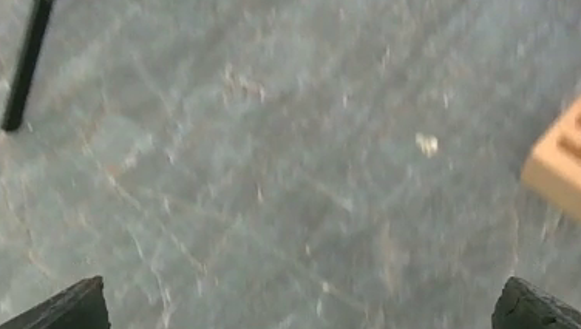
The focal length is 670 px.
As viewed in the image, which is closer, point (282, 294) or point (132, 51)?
point (282, 294)

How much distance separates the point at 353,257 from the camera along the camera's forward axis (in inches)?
10.33

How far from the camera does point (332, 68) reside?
293mm

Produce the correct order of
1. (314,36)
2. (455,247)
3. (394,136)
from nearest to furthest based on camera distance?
(455,247) → (394,136) → (314,36)

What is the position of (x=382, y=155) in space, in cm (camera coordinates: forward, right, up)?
(27.5, 3.8, 0.3)

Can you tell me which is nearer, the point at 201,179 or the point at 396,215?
the point at 396,215

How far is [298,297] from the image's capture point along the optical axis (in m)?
0.261

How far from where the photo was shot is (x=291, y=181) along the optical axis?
279 millimetres

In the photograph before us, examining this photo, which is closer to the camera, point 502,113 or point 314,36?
point 502,113

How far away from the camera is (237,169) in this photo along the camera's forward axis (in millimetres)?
285

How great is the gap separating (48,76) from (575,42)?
235mm

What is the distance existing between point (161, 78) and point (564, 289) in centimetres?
19.3

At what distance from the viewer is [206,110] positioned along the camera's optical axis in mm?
298

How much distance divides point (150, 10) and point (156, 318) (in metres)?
0.146

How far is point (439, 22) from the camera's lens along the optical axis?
292 millimetres

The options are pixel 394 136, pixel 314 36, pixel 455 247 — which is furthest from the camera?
pixel 314 36

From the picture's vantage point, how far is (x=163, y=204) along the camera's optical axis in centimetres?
28.6

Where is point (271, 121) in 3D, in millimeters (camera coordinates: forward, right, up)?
(290, -8, 18)

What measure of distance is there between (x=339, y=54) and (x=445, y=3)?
0.051 metres

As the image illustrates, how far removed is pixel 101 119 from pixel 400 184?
13.8 cm

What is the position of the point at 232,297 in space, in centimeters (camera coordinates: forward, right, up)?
(26.6, -2.3, -5.3)

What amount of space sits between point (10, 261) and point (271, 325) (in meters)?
0.120

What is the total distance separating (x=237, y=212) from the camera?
0.278 metres
